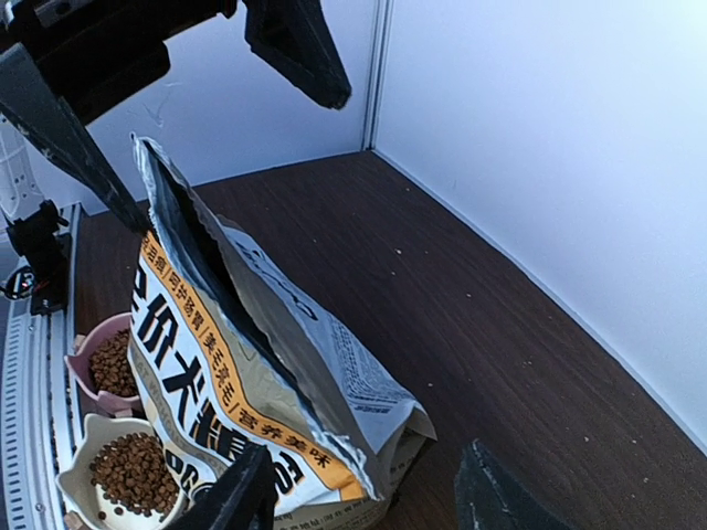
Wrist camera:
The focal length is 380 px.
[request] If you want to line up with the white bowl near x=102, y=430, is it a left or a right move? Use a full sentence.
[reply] To line up with the white bowl near x=102, y=430, the gripper must shift left.
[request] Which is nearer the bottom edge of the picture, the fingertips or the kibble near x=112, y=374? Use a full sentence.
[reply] The fingertips are closer to the bottom edge than the kibble near x=112, y=374.
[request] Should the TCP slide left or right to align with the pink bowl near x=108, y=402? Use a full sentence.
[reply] Relative to the end effector, the pink bowl near x=108, y=402 falls on the left.
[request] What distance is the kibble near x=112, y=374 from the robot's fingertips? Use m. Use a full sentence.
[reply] Right now, the kibble near x=112, y=374 is 0.384 m from the gripper tips.
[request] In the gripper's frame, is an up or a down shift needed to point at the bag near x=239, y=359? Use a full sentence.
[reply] To aim directly at the bag near x=239, y=359, the end effector must shift, in its own frame, down.
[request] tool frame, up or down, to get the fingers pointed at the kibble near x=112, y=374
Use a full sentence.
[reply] To aim directly at the kibble near x=112, y=374, the end effector must shift, in its own frame, down.
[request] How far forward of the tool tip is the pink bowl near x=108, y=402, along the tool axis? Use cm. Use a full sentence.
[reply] Ignoring sideways offset, the pink bowl near x=108, y=402 is ahead of the fingertips along the approach axis by 16.0 cm.
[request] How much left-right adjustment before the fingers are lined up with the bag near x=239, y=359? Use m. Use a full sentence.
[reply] The left-right offset of the bag near x=239, y=359 with respect to the end effector is 0.058 m left.
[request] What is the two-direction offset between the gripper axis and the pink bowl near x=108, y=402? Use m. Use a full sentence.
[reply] The alignment correction needed for the pink bowl near x=108, y=402 in the end effector's frame is 0.259 m left and 0.168 m down.
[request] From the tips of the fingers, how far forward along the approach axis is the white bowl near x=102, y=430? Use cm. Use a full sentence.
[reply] The approach depth from the fingertips to the white bowl near x=102, y=430 is about 13.4 cm.
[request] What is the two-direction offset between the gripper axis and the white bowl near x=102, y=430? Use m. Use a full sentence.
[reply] To center the white bowl near x=102, y=430 on the tool axis, the gripper moves 0.260 m left and 0.183 m down.
